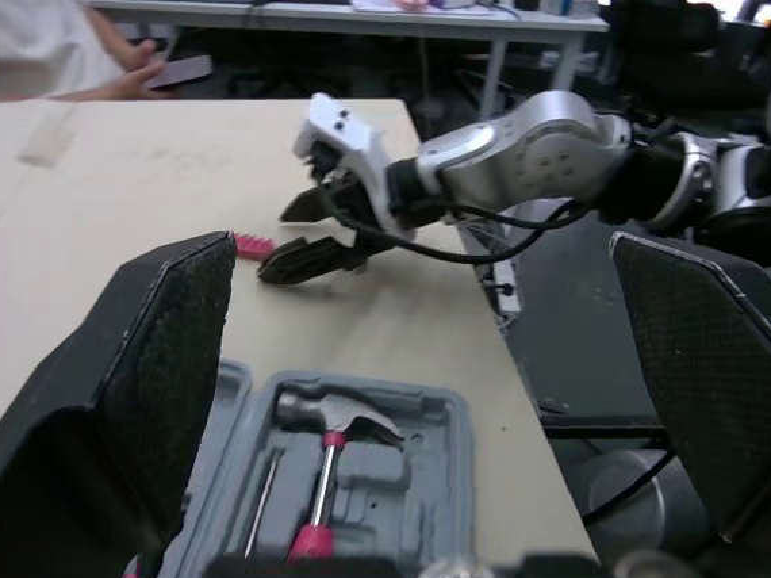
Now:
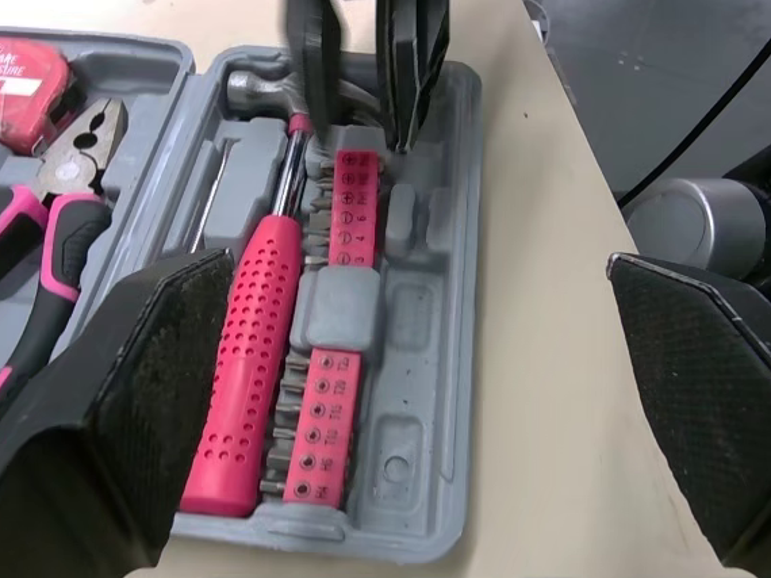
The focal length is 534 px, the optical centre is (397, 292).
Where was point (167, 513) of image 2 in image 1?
on the gripper
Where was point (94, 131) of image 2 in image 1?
hidden
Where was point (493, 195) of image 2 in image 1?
[478, 503]
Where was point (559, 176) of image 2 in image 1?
[530, 488]
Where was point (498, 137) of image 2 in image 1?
[482, 447]
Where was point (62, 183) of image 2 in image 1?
hidden
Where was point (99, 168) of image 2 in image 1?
hidden
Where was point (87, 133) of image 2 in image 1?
hidden
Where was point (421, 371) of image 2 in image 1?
out of view
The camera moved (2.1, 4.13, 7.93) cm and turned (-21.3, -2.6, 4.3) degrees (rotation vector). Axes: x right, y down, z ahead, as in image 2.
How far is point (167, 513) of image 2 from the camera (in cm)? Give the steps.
Match in image 1: it moves with the camera, so can't triangulate
Depth by eye ~ 7.1 cm
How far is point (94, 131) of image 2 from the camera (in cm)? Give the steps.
Match in image 1: hidden, so can't triangulate
Depth by eye ~ 21.3 cm
